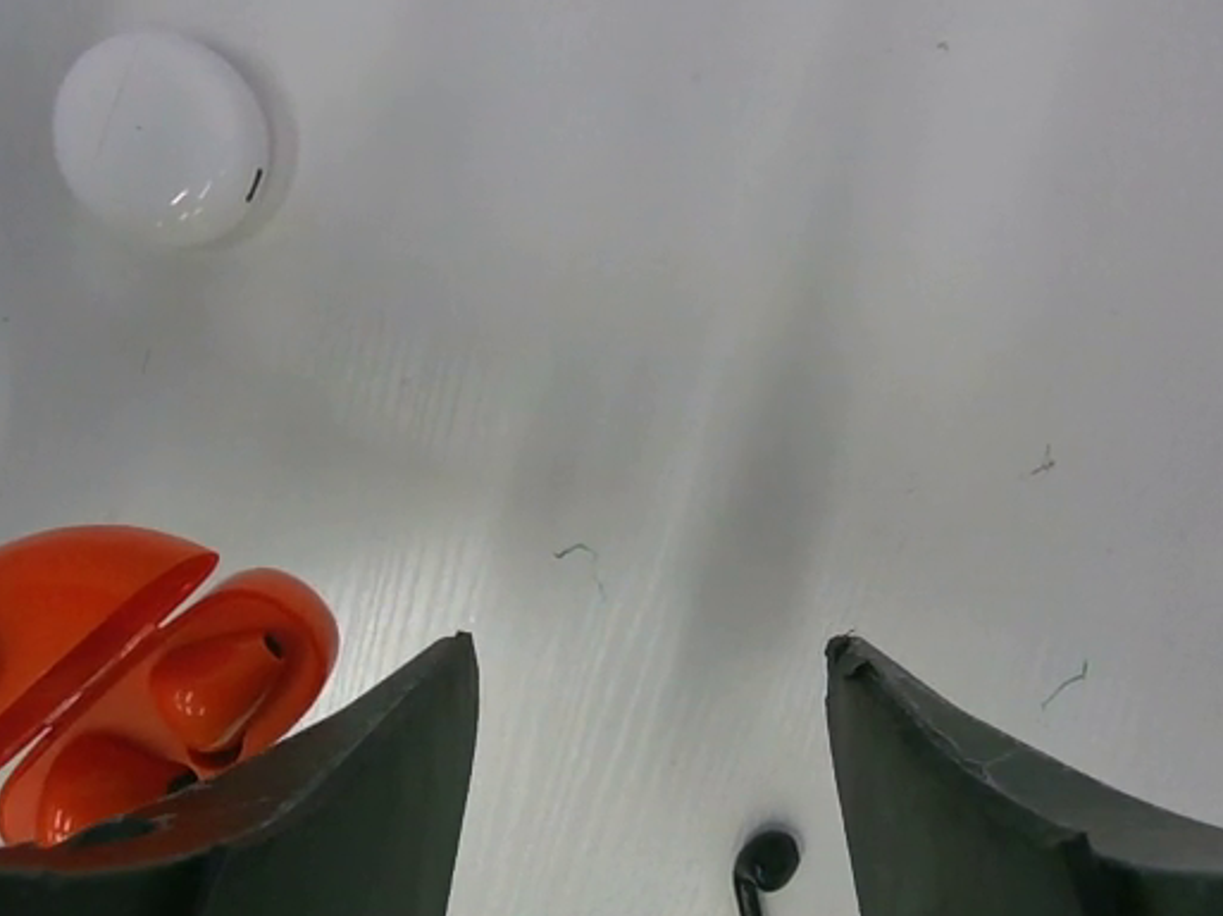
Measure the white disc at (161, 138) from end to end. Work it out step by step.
Real span ≈ 4.7 cm
Edge pixels: (117, 226), (206, 49)
Span in pixels = √((206 - 117)² + (226 - 49)²) = 198 px
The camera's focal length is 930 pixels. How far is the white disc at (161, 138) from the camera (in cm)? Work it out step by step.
Depth = focal length × real span / span in pixels = 930 × 4.7 / 198 = 22.1 cm
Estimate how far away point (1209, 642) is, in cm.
24.5
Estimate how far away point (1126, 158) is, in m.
0.231
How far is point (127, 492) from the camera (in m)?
0.245
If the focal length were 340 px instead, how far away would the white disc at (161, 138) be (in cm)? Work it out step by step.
Depth = focal length × real span / span in pixels = 340 × 4.7 / 198 = 8.1 cm
